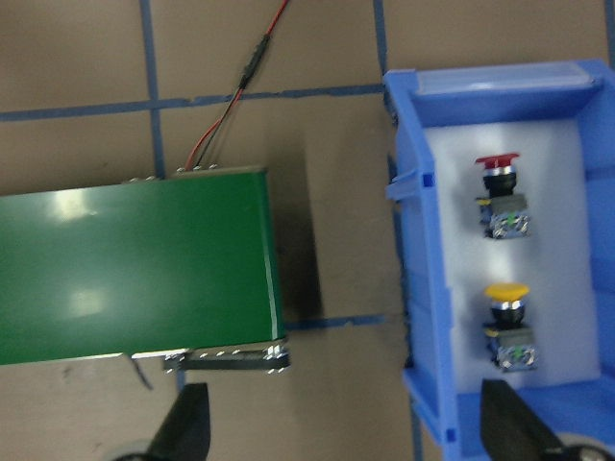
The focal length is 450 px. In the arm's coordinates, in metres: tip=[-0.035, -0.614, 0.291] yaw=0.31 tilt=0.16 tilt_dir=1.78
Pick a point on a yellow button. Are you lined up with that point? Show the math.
Yellow button: pixel (503, 292)
Going straight down, the gripper lands at: (318, 301)
Gap right in the picture ≈ 0.167 m
Gap up in the picture ≈ 0.011 m
Picture right, in the arm's axes = (cos(yaw), sin(yaw)) = (cos(0.31), sin(0.31)) = (0.952, 0.305)
Picture up, in the arm's axes = (-sin(yaw), cos(yaw)) = (-0.305, 0.952)
Move = gap right × picture right + gap up × picture up = 0.167 × (0.952, 0.305) + 0.011 × (-0.305, 0.952) = (0.156, 0.061) m
New position = tip + move = (-0.035, -0.614) + (0.156, 0.061) = (0.121, -0.553) m
Length of the move = √(0.156² + 0.061²) = 0.168 m
Lined up (within 0.02 m)? 0.168 ≥ 0.02, so no
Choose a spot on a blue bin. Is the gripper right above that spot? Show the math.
Blue bin: pixel (575, 90)
Going straight down, the gripper lands at: (318, 301)
Gap right in the picture ≈ 0.231 m
Gap up in the picture ≈ 0.189 m
Picture right, in the arm's axes = (cos(yaw), sin(yaw)) = (cos(0.31), sin(0.31)) = (0.952, 0.305)
Picture up, in the arm's axes = (-sin(yaw), cos(yaw)) = (-0.305, 0.952)
Move = gap right × picture right + gap up × picture up = 0.231 × (0.952, 0.305) + 0.189 × (-0.305, 0.952) = (0.162, 0.250) m
New position = tip + move = (-0.035, -0.614) + (0.162, 0.250) = (0.127, -0.364) m
Length of the move = √(0.162² + 0.250²) = 0.298 m
Lined up (within 0.02 m)? 0.298 ≥ 0.02, so no
